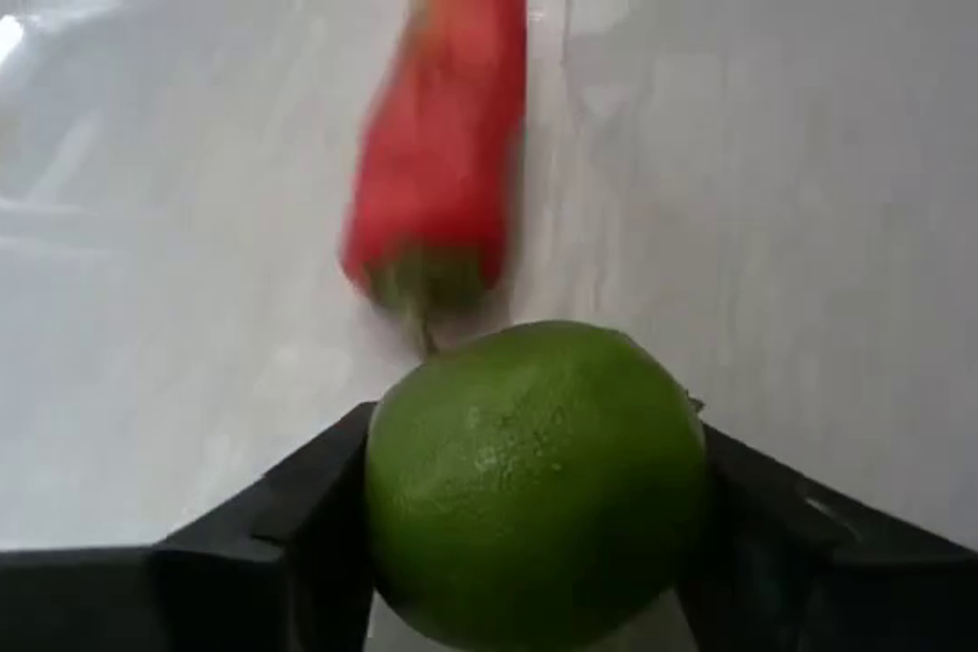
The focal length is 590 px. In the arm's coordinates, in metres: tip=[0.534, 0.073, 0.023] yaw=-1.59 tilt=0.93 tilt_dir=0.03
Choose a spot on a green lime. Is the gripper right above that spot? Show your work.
Green lime: at (533, 480)
Spot straight below the gripper: (516, 434)
Error right in the picture: about 0.001 m
Error up in the picture: about -0.020 m
Picture right, in the arm's axes = (cos(yaw), sin(yaw)) = (cos(-1.59), sin(-1.59)) = (-0.019, -1.000)
Picture up, in the arm's axes = (-sin(yaw), cos(yaw)) = (1.000, -0.019)
Move = error right * picture right + error up * picture up = 0.001 * (-0.019, -1.000) + (-0.020) * (1.000, -0.019) = (-0.020, -0.001) m
Target = tip + move = (0.534, 0.073) + (-0.020, -0.001) = (0.514, 0.072) m
Length of the move = sqrt((-0.020)^2 + (-0.001)^2) = 0.02002 m
Lined up (within 0.02 m)? 0.02002 >= 0.02, so no
